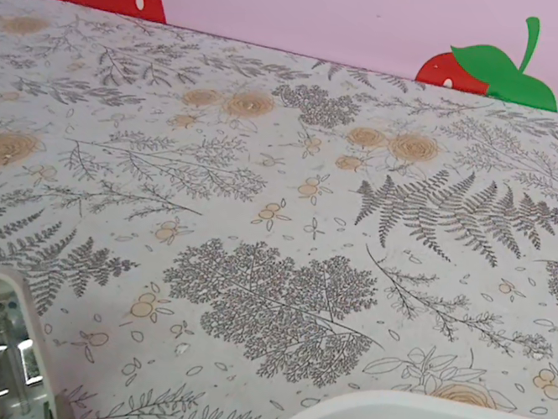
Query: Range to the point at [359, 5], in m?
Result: around 0.571 m
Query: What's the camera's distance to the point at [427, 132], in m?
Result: around 0.464 m
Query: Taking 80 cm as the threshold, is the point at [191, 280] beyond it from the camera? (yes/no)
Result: no
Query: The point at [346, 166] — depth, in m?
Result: around 0.433 m
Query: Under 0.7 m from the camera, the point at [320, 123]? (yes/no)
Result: yes
